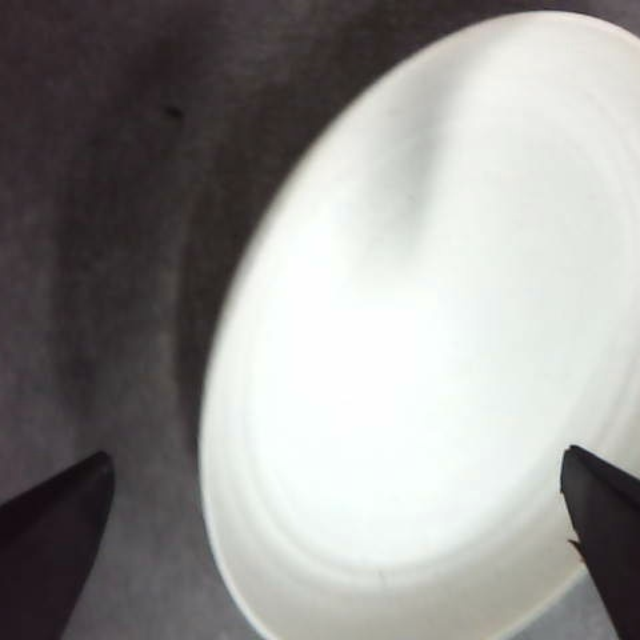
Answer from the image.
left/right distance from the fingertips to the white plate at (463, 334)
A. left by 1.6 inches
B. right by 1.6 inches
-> B. right by 1.6 inches
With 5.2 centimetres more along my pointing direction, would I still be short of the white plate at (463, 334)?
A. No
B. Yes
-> B. Yes
